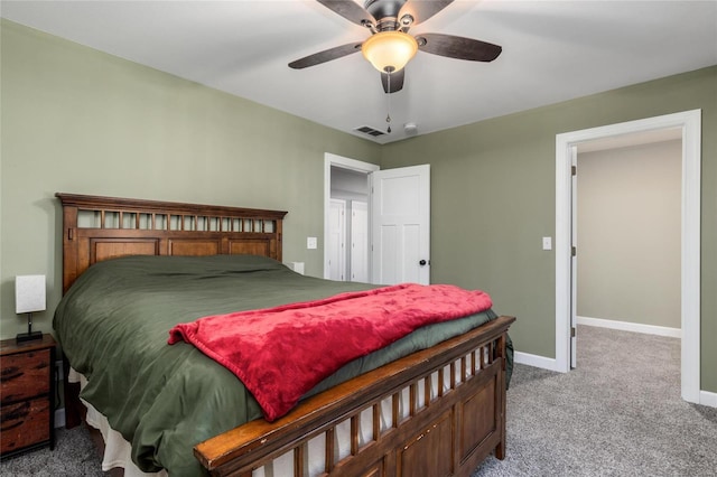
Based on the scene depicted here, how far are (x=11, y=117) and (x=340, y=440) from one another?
104 inches

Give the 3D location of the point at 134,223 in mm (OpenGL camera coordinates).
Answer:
(-1615, 109, -2566)

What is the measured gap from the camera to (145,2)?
1.96 m

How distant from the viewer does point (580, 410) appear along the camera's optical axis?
2.47 m

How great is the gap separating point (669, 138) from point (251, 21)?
497 centimetres

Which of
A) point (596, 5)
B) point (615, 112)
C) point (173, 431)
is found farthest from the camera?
point (615, 112)

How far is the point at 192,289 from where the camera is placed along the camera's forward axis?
78.1 inches

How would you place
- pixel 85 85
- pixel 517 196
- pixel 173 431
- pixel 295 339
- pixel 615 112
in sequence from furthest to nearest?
pixel 517 196
pixel 615 112
pixel 85 85
pixel 295 339
pixel 173 431

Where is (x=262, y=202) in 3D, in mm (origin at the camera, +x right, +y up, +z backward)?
(-925, 352, -3432)

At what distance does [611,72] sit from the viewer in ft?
8.90

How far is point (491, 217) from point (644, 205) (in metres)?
2.46

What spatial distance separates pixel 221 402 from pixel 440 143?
3.81 metres

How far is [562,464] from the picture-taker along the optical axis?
187 centimetres

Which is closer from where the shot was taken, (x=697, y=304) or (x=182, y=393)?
(x=182, y=393)

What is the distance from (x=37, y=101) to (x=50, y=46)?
1.23 ft

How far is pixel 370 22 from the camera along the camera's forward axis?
169 centimetres

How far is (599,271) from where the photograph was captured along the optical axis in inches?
194

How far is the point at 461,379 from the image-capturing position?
161 cm

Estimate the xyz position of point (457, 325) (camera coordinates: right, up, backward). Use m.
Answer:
(0.45, -0.40, -1.62)

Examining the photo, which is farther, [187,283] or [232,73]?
[232,73]

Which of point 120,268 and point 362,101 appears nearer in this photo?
point 120,268

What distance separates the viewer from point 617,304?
15.6 ft

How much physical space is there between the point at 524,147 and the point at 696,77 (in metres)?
1.27
